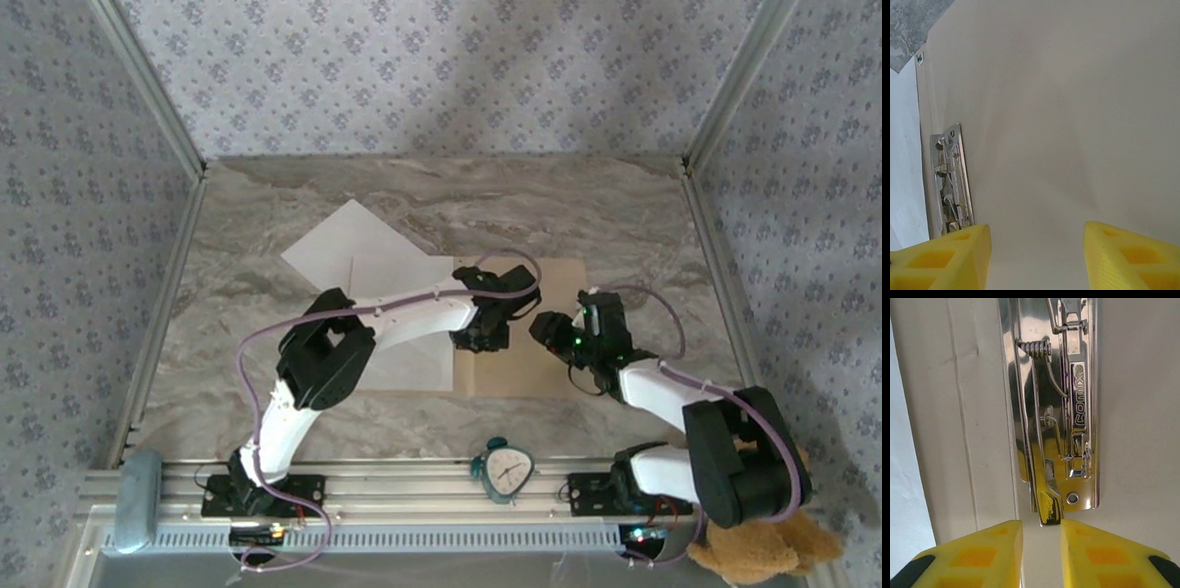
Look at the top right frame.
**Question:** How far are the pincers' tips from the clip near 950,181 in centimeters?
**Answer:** 12.0 cm

